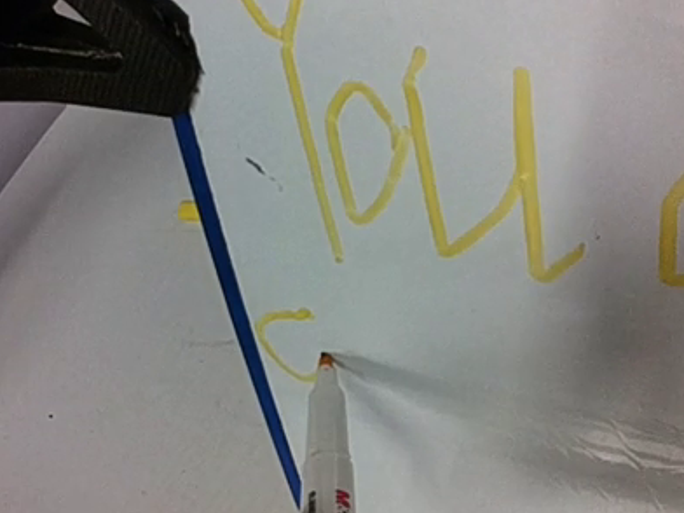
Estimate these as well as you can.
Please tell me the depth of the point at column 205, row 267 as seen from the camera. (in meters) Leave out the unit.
0.336
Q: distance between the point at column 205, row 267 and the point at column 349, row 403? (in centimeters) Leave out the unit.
20.5
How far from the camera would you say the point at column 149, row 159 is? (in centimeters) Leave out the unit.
41.3
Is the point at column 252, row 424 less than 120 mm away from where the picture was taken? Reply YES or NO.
NO
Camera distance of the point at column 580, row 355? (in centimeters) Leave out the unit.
10.3
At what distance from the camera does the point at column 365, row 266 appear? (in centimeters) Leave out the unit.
12.1
